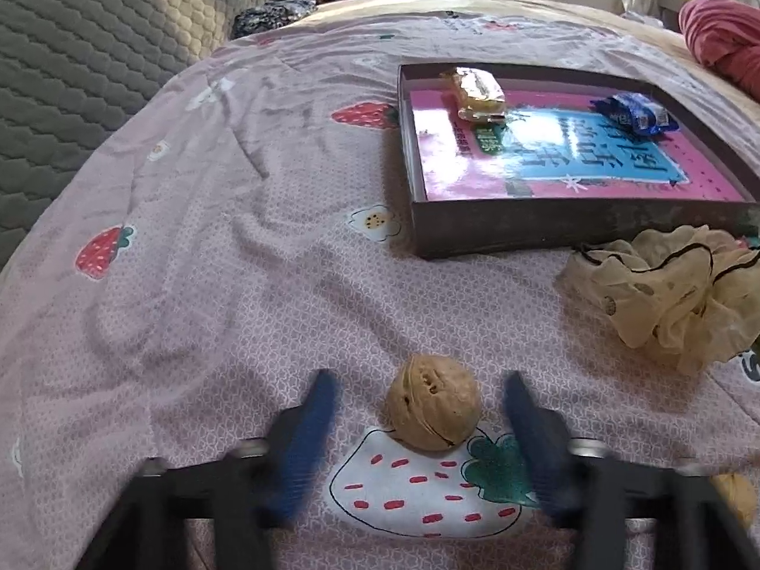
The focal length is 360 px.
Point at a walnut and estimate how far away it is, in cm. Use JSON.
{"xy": [433, 398], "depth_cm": 11.6}
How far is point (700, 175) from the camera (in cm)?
24.4
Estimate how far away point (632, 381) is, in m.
0.135
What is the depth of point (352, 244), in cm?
19.3
